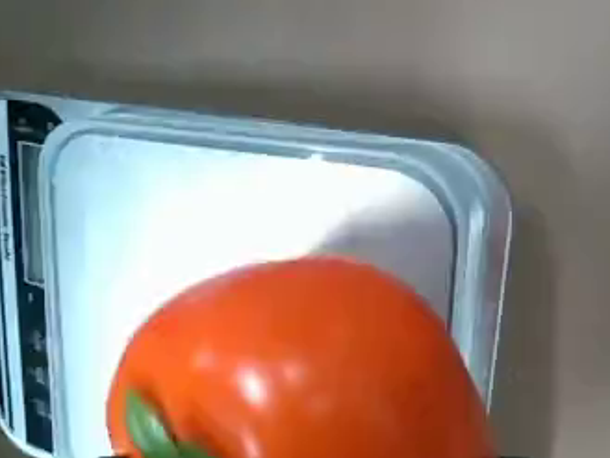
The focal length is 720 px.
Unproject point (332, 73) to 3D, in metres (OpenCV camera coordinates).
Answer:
(0.009, -0.048, 0.221)

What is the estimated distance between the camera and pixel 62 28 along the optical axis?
268 mm

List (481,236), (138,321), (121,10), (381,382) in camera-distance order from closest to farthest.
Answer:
(381,382) → (481,236) → (138,321) → (121,10)

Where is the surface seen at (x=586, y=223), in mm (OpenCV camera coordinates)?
(79, -2, 195)

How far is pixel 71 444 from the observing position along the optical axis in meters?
0.263

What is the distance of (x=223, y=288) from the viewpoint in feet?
0.469

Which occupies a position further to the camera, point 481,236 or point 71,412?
point 71,412

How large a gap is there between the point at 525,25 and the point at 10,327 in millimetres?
210

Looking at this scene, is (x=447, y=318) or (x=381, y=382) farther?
(x=447, y=318)

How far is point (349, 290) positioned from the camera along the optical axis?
136mm

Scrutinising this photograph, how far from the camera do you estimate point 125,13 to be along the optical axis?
0.253 m

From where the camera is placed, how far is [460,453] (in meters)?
0.132

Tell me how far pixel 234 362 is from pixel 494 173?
10.7cm

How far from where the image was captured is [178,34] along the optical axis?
24.4 cm

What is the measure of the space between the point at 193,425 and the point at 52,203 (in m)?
0.129

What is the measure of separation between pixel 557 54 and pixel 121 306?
152 mm

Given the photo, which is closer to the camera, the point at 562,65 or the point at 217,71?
the point at 562,65

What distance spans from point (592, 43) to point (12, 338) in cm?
22.4

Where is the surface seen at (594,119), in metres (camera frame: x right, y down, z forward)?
(0.078, -0.030, 0.188)

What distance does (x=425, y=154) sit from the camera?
6.97 inches

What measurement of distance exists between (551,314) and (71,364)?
0.160 metres

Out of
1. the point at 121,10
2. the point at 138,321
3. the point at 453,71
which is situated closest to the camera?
the point at 453,71

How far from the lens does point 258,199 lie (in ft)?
0.651
